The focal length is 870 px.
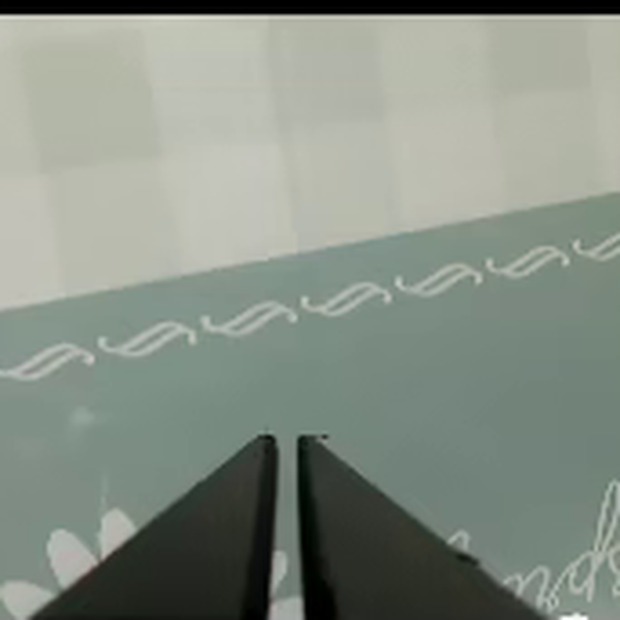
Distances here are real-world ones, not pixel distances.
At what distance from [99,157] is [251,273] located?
0.062m

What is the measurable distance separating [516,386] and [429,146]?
9.4 cm

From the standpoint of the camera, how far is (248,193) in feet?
0.961

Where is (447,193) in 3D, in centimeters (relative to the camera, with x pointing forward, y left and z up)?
(31.0, -4.9, 4.1)

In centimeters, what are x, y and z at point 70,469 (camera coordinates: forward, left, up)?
(28.7, 8.0, -5.3)

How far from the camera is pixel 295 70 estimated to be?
0.961 ft

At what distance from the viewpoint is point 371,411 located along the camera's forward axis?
12.24 inches

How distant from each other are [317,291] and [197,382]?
0.169ft

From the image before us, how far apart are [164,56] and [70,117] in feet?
0.119

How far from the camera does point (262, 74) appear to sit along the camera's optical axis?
0.952 ft

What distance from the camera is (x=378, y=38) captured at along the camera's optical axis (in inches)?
11.76

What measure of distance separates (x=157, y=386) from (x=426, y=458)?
101 millimetres

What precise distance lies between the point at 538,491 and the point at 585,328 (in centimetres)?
6.4

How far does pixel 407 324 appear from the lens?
311 millimetres

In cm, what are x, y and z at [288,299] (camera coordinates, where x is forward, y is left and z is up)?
(30.0, 0.7, 0.4)

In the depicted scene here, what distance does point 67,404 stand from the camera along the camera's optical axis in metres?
0.285

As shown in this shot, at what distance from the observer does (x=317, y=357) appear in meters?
0.304

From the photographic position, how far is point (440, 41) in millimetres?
304
